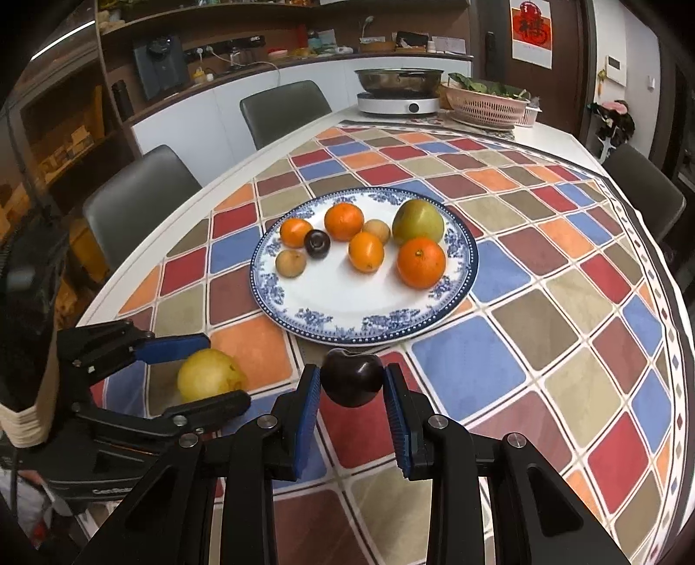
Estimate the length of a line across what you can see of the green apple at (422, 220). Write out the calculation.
Real size ≈ 4.6 cm
Endpoints: (392, 223), (443, 219)
Size in the image = √((443 - 392)² + (223 - 219)²) = 51 px
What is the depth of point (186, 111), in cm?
67.8
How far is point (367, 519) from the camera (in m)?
0.12
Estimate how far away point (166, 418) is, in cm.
10.0
